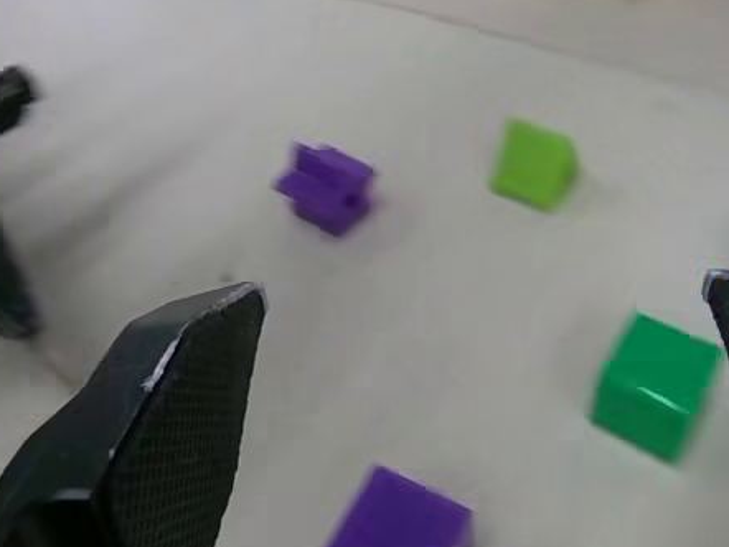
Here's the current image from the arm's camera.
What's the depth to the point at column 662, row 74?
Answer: 317 millimetres
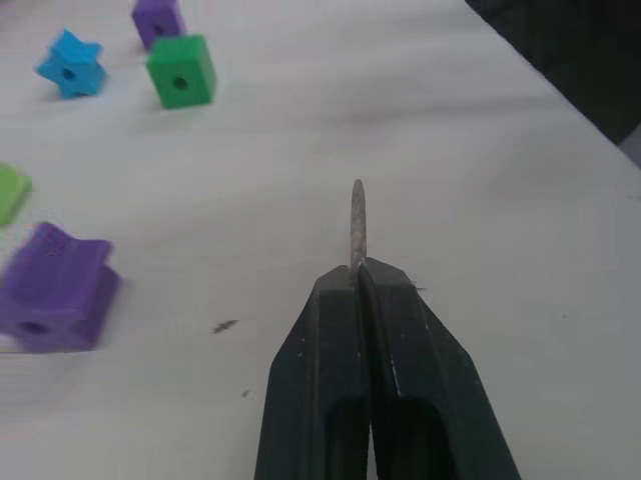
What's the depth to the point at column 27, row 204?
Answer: 183 millimetres
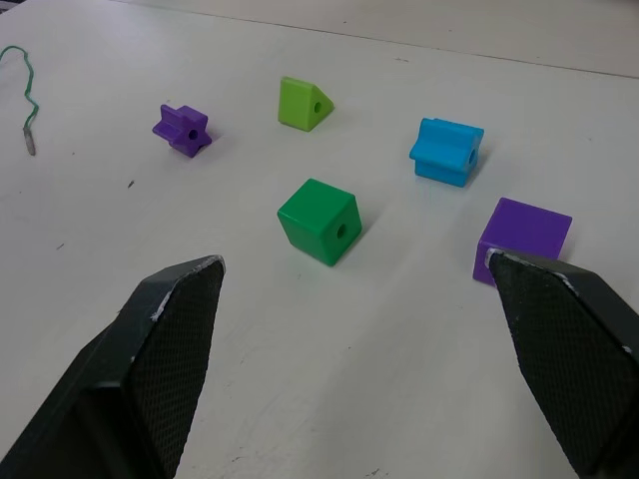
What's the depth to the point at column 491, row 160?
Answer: 214 millimetres
